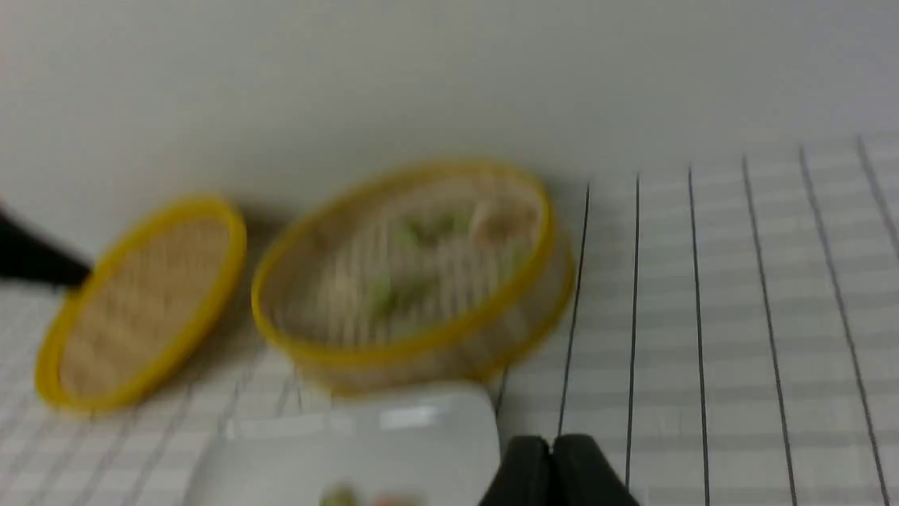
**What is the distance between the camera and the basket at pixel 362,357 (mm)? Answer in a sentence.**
The camera is separated from the basket at pixel 362,357 by 503mm.

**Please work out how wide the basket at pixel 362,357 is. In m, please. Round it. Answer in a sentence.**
The span of the basket at pixel 362,357 from edge to edge is 0.26m.

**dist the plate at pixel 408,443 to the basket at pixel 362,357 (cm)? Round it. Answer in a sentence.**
The straight-line distance between the plate at pixel 408,443 and the basket at pixel 362,357 is 7cm.

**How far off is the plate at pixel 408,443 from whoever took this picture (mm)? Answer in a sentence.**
From the lens, the plate at pixel 408,443 is about 496mm away.

